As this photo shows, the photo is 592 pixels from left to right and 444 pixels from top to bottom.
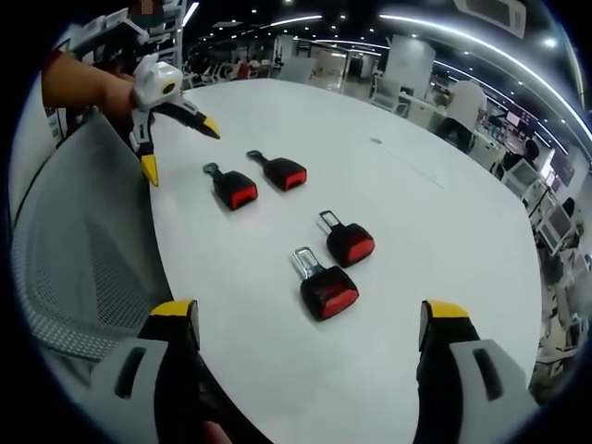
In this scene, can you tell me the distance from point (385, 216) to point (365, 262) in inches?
4.51

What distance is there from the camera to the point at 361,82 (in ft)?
11.676

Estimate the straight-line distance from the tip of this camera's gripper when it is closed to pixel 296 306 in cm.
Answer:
8.0

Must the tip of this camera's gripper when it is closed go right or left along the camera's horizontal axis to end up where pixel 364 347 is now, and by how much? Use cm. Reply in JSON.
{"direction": "right", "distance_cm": 6.3}

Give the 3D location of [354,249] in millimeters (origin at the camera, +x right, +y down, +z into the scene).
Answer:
(65, 35, 236)

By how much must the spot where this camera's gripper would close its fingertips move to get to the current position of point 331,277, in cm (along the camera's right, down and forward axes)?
(2.7, -0.2, 7.6)

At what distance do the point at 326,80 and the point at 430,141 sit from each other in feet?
13.952

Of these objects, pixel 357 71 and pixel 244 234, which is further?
pixel 357 71

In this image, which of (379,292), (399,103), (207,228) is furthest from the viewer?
(399,103)

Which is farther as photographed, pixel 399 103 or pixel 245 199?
pixel 399 103

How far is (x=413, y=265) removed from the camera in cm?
25.6

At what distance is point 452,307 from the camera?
0.240 ft

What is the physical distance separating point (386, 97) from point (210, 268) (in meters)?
4.157

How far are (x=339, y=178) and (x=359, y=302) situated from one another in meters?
0.262

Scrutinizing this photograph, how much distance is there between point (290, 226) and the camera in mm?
282

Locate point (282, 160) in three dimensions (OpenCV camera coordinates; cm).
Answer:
(-3.7, -11.3, 35.3)

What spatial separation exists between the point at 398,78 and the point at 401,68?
27.3 cm

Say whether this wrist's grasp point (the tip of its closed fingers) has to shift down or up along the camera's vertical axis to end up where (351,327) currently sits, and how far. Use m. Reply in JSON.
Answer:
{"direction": "down", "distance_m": 0.055}

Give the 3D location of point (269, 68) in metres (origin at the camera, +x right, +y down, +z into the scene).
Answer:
(-0.654, -3.051, 3.033)

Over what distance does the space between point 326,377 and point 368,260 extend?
0.162 m

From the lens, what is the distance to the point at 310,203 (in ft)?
1.063

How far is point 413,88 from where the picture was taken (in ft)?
9.713

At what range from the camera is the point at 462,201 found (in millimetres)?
435

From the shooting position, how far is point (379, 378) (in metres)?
0.143

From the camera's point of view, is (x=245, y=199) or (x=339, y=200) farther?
(x=339, y=200)

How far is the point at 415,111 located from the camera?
2752 millimetres

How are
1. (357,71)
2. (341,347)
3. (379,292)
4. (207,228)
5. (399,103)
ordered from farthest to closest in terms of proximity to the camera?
1. (357,71)
2. (399,103)
3. (207,228)
4. (379,292)
5. (341,347)
